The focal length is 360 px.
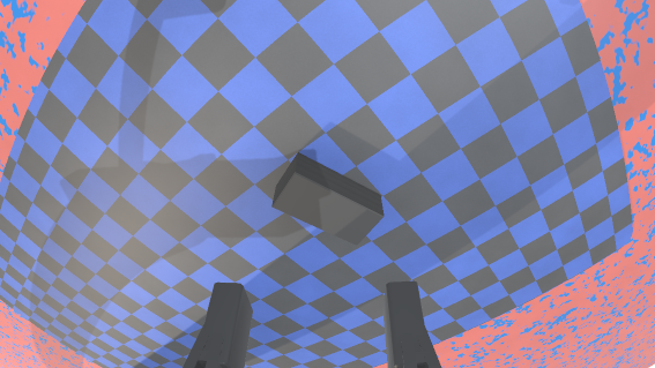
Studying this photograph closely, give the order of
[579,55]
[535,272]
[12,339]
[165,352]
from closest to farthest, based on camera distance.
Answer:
1. [579,55]
2. [535,272]
3. [165,352]
4. [12,339]

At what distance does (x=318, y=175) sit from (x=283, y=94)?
0.045 meters

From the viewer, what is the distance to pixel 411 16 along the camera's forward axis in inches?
5.82

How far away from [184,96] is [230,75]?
2.8 centimetres

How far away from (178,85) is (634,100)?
0.263 meters

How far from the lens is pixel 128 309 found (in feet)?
0.952

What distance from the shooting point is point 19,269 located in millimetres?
270

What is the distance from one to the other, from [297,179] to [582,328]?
1.221 feet

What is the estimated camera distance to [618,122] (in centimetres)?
17.3

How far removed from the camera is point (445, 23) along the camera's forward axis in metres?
0.149

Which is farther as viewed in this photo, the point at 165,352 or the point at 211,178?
the point at 165,352

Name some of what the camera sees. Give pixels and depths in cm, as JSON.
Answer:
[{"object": "block", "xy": [327, 200], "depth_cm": 18.4}]

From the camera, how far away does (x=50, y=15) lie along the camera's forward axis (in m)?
0.142

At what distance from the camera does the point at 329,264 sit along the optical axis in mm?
243

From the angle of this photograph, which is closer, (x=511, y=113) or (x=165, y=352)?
(x=511, y=113)

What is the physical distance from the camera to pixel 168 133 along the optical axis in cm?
18.4

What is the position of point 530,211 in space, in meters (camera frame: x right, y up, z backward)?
(0.134, -0.018, -0.213)

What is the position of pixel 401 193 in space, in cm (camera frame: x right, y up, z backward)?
(4.2, -0.5, -20.6)
